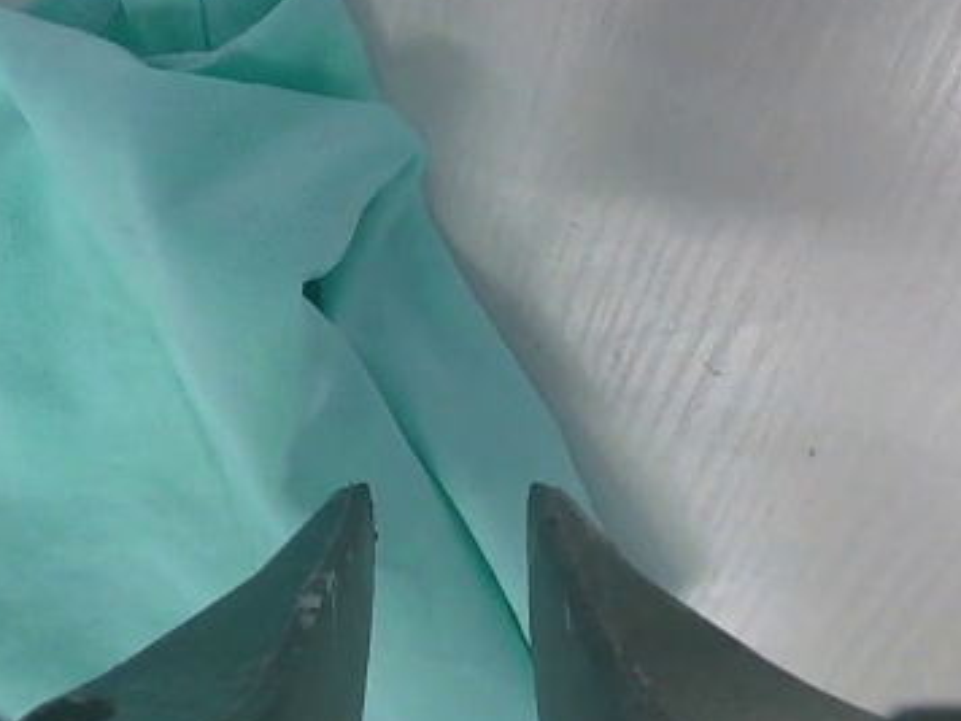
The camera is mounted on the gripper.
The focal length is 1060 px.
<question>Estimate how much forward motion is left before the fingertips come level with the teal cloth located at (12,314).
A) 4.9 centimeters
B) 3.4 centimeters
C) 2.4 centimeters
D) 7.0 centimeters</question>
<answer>D</answer>
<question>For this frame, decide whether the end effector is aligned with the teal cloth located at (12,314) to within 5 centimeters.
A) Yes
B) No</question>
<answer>B</answer>
